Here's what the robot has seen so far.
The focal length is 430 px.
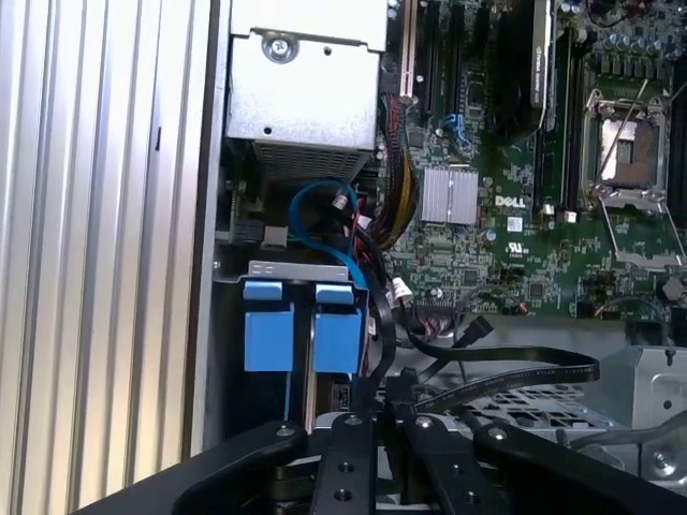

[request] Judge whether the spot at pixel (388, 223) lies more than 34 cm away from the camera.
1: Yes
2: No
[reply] 2
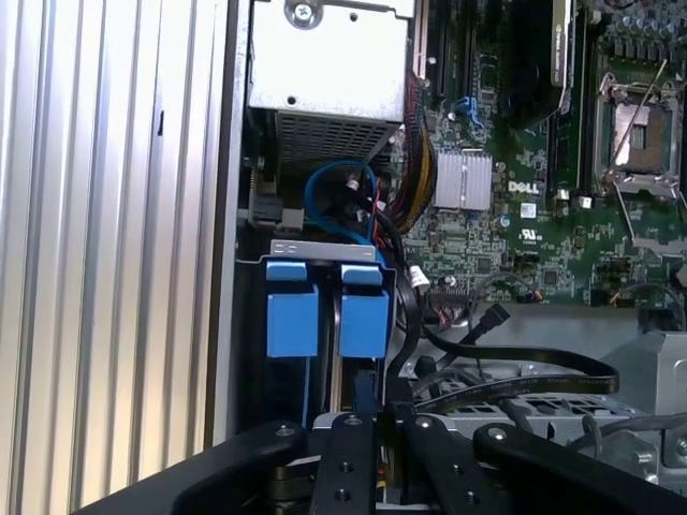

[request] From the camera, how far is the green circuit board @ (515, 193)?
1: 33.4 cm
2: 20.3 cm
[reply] 1
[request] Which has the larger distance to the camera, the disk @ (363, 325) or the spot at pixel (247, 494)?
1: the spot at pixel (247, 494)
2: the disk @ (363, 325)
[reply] 2
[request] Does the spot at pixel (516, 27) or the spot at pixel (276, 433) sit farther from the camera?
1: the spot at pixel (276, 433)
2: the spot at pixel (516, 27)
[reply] 2
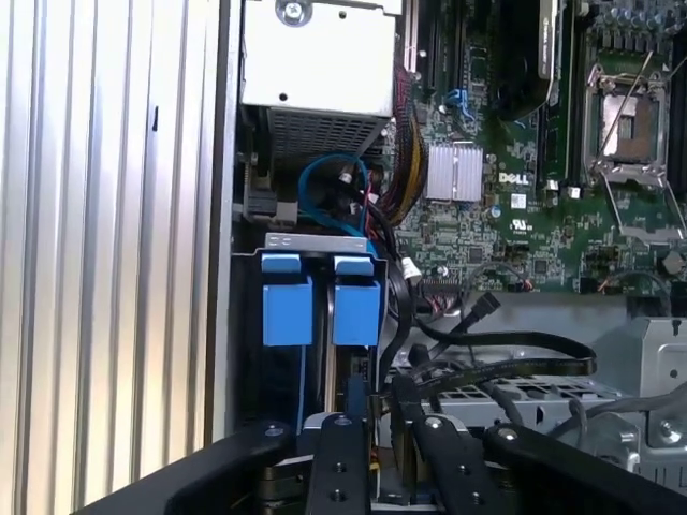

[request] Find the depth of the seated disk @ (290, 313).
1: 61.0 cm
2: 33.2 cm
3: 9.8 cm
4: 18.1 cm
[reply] 4
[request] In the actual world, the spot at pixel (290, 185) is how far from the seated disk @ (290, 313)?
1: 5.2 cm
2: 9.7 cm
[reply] 2
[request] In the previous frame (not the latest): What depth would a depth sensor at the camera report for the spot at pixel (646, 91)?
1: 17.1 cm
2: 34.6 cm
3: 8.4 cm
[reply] 2
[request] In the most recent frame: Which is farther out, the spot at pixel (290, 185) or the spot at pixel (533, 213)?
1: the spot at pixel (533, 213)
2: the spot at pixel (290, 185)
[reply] 1
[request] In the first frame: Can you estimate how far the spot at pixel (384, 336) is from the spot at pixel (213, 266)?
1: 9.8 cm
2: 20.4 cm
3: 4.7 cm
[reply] 1
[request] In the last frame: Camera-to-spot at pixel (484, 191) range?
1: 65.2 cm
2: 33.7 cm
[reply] 2
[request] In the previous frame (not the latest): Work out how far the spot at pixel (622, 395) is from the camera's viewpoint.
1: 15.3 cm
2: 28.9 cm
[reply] 2
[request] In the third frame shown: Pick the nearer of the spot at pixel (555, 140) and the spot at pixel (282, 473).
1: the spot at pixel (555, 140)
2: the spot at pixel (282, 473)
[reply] 2
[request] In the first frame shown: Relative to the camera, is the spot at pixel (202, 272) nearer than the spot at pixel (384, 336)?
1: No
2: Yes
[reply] 2
